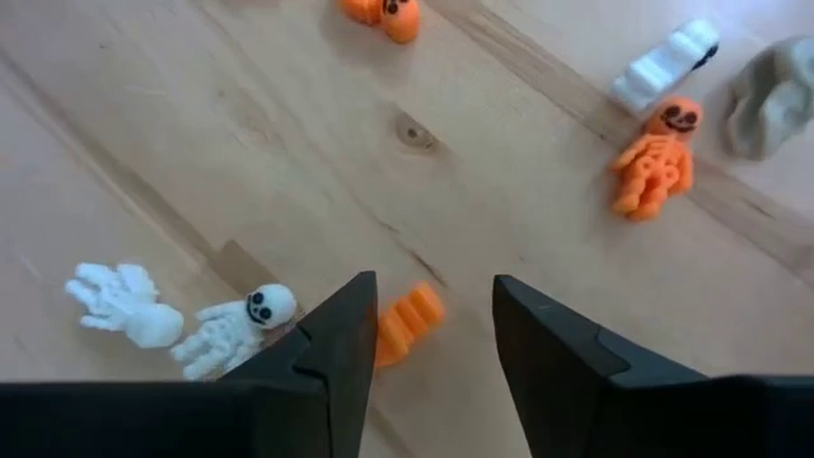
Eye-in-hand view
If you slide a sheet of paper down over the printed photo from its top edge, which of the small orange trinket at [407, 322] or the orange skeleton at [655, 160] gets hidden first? The orange skeleton.
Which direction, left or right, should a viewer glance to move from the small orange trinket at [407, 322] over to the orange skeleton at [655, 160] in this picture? Right.
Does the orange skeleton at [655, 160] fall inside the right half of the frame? Yes.
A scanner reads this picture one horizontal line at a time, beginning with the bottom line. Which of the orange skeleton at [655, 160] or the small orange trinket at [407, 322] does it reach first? The small orange trinket.
